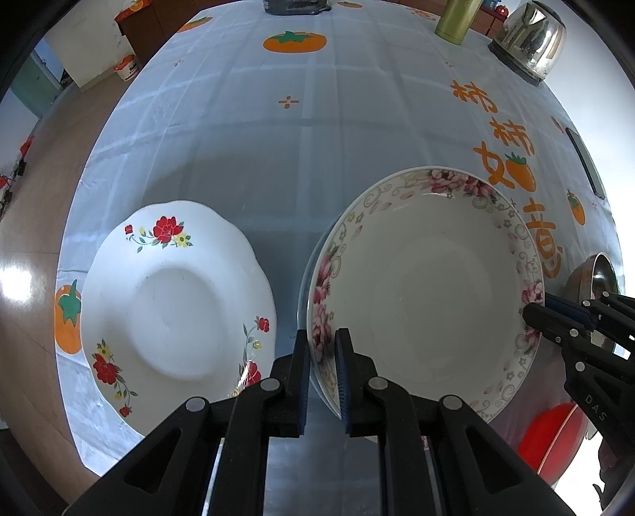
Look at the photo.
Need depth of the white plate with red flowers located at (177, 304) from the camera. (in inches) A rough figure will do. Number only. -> 6
